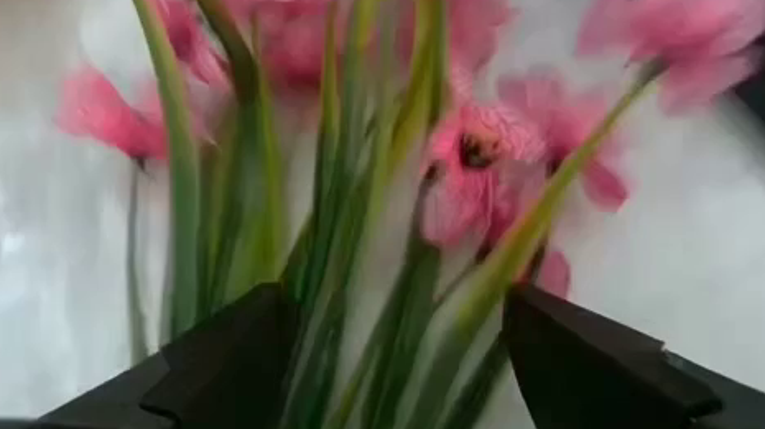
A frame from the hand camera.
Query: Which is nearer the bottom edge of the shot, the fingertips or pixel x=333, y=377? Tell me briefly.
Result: Pixel x=333, y=377 is nearer the bottom of the shot than the fingertips.
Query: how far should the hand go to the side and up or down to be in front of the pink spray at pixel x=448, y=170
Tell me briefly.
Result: You'd go 1.2 cm to the right and 2.8 cm up.
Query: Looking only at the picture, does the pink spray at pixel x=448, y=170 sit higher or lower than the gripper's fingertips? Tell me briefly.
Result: In the picture, the pink spray at pixel x=448, y=170 appears higher than the gripper's fingertips.
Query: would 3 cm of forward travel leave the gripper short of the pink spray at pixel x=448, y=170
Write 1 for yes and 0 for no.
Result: 0
